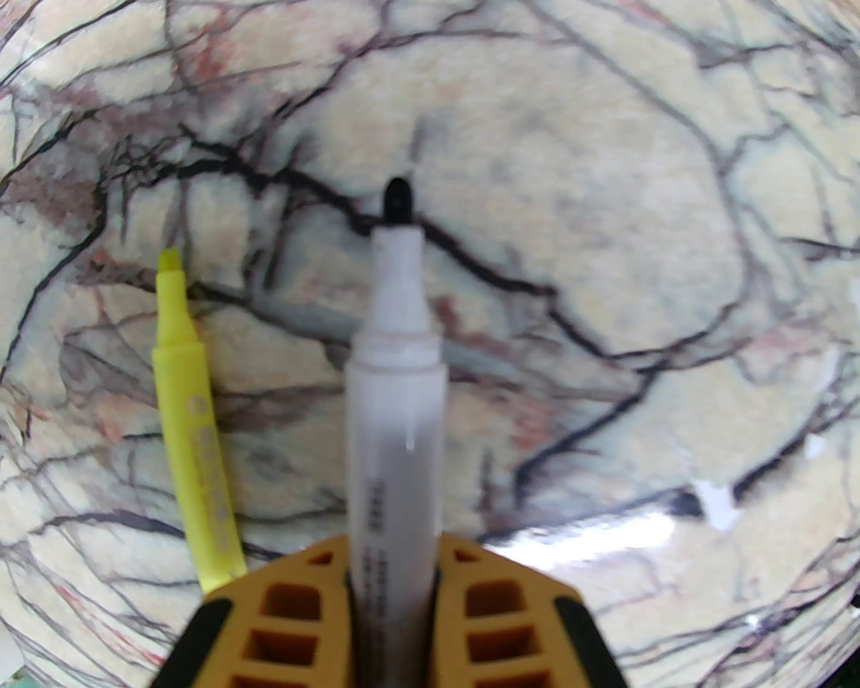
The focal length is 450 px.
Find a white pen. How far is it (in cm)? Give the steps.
Position in the image: (395, 371)
Edges: (347, 433), (444, 433)
Apparent span = 444 - 347 = 97 px
Actual span ≈ 1.3 cm
Distance from the camera = focal length * actual span / apparent span = 450 * 1.3 / 97 = 6.0 cm
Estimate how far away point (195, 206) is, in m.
0.114
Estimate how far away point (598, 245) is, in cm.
10.7
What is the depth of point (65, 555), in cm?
12.3
